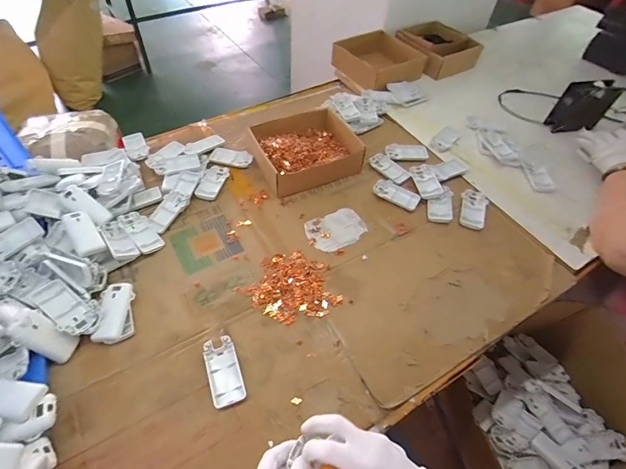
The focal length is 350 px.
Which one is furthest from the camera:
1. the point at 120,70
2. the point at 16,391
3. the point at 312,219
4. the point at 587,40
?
the point at 120,70

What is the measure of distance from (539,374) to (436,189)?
0.501 metres

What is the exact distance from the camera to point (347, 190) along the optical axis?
74.0 cm

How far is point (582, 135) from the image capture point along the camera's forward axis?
0.781m

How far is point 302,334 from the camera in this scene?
0.558 meters

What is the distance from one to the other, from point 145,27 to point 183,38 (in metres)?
0.251

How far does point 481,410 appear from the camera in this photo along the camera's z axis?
740 mm

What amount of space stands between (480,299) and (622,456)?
0.443 metres

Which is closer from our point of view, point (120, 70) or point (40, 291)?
point (40, 291)

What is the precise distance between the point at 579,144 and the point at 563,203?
0.172 metres

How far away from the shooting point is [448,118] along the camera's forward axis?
2.878ft

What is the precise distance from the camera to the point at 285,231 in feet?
2.209

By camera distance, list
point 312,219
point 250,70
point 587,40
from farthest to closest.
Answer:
point 250,70 > point 587,40 > point 312,219

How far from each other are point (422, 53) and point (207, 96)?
1.754 m

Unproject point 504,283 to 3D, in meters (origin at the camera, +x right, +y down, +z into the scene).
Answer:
(0.336, 0.086, 0.642)

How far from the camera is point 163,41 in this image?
7.640ft

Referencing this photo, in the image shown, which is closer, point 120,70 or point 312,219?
point 312,219

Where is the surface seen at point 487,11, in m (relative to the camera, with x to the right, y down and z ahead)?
(0.635, -0.821, 1.294)

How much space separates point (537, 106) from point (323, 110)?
1.797 feet

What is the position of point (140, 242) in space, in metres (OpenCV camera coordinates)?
(-0.313, 0.014, 0.616)

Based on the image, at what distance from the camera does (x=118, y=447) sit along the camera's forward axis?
1.495 ft

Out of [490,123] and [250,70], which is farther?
[250,70]

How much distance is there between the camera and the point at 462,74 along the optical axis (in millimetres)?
962
